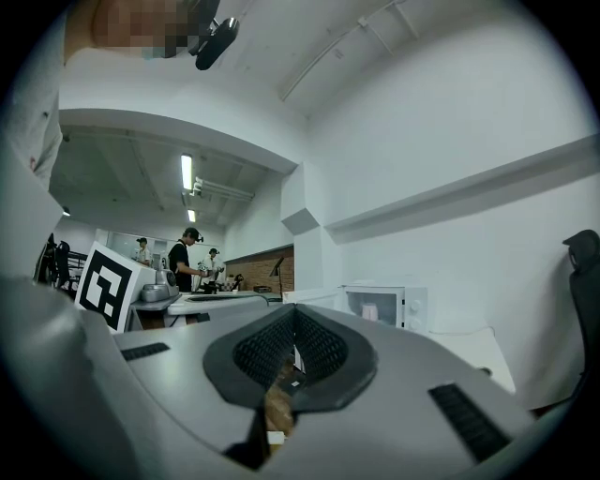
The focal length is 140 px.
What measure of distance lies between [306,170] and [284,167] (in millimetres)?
267

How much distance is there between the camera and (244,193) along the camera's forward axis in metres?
3.13

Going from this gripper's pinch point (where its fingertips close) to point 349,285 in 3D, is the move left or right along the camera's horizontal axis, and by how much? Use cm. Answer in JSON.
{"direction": "right", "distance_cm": 28.0}

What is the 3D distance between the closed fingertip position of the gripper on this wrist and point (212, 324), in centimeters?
6.0

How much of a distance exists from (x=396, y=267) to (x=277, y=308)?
3.264 feet

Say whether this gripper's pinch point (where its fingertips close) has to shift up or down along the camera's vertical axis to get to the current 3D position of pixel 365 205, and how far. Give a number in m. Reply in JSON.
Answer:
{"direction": "up", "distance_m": 0.255}

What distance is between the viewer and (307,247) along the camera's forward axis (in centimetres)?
131.3

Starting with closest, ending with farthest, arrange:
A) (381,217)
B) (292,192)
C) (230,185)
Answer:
(381,217)
(292,192)
(230,185)

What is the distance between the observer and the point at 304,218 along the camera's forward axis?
125.8 cm

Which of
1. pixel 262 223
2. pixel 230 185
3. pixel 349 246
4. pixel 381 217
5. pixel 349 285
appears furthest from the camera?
pixel 230 185

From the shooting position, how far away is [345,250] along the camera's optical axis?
3.902ft

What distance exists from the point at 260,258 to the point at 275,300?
134.3cm

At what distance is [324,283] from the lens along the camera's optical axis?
42.75 inches

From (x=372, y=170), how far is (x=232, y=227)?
4.91 metres

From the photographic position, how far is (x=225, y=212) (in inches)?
183.95

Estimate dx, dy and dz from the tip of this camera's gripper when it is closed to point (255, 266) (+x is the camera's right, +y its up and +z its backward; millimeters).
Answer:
(-942, -621, -2780)

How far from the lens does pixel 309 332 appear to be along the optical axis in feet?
0.29

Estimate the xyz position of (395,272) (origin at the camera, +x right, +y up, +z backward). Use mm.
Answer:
(638, -251, -829)

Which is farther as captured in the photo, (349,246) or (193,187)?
(193,187)

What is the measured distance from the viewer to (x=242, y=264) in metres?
3.65

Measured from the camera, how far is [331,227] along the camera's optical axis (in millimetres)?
1223

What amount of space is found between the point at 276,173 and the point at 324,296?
7.546 ft

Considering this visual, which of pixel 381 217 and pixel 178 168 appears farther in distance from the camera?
pixel 178 168

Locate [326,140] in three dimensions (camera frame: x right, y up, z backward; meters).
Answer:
(0.283, 1.012, -1.329)

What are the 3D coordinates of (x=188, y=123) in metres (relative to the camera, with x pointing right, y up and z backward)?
(-0.868, 0.873, -0.753)

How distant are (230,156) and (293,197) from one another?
1944 millimetres

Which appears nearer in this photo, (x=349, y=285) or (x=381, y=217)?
(x=349, y=285)
